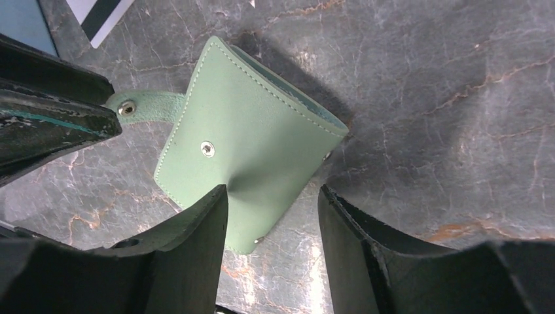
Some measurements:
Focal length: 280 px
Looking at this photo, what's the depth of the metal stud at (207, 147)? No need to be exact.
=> Estimated at 6 inches.
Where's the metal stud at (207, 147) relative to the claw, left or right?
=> left
